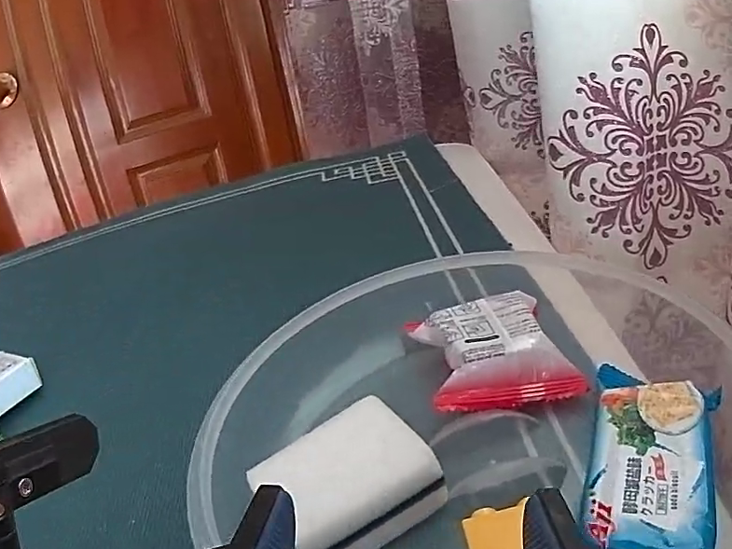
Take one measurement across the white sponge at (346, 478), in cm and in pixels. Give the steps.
True size ≈ 4.9 cm
Edge pixels: (315, 429), (387, 542)
Size in the image = √((387 − 315)² + (542 − 429)²) = 134 px
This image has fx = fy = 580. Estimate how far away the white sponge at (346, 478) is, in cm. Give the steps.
Distance from the camera = focal length × true size ÷ size in the image = 580 × 4.9 ÷ 134 = 21.2 cm
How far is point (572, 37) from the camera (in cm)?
26.1
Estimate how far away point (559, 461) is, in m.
0.22
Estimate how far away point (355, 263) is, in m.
0.38
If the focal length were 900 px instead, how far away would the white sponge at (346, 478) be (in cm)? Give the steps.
Distance from the camera = focal length × true size ÷ size in the image = 900 × 4.9 ÷ 134 = 32.9 cm
